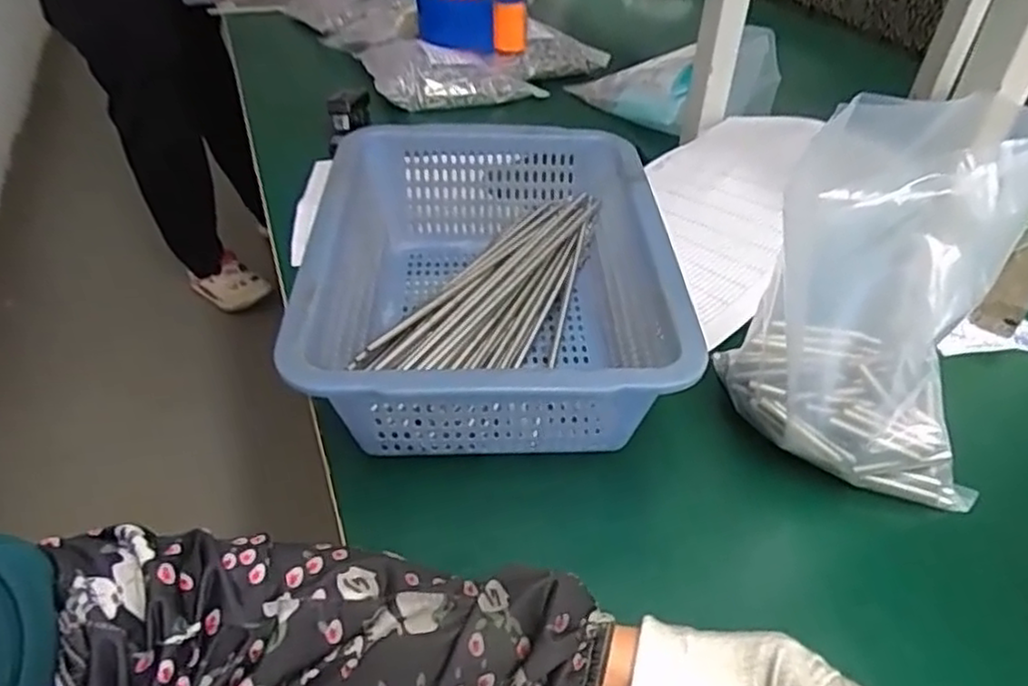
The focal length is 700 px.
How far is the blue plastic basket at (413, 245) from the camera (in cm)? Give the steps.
Edge pixels: (273, 348), (707, 351)
True size ~ 29.7 cm
Apparent size = sqrt((707 - 273)**2 + (351 - 348)**2) = 434 px
Distance from the camera = focal length * true size / apparent size = 700 * 29.7 / 434 = 47.9 cm
